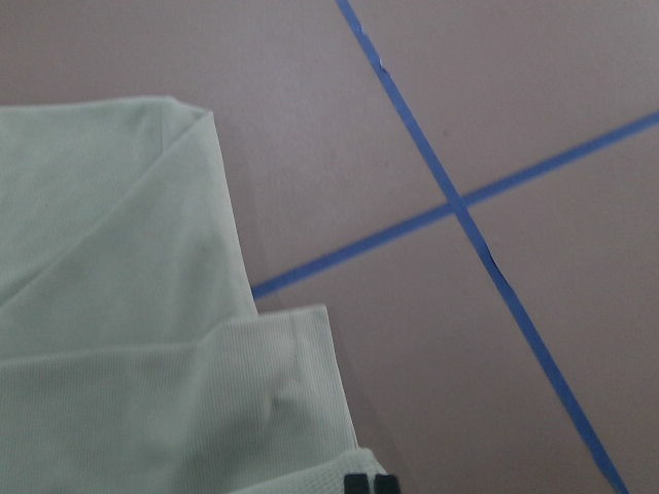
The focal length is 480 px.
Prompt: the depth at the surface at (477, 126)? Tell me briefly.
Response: The distance from the camera to the surface at (477, 126) is 38.0 cm.

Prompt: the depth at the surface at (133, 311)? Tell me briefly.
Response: The distance from the camera to the surface at (133, 311) is 32.1 cm.

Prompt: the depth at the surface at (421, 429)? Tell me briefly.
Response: The distance from the camera to the surface at (421, 429) is 30.4 cm.

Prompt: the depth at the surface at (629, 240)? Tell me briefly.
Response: The distance from the camera to the surface at (629, 240) is 35.0 cm.

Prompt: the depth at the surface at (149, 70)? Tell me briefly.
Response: The distance from the camera to the surface at (149, 70) is 39.4 cm.

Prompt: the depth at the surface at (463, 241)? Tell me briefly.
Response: The distance from the camera to the surface at (463, 241) is 34.8 cm.

